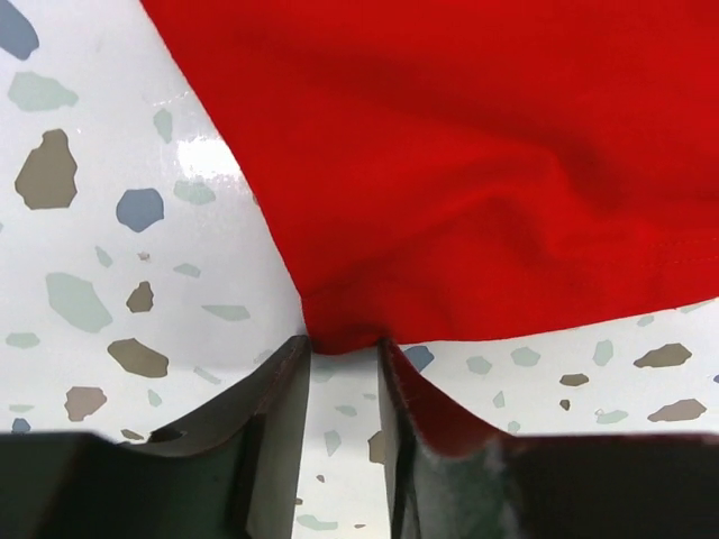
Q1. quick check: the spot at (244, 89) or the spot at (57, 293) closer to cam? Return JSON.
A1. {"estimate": "spot at (244, 89)"}

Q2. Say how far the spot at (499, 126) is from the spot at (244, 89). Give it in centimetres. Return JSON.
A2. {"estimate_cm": 6.7}

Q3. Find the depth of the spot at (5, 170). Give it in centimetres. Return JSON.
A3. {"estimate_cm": 12.1}

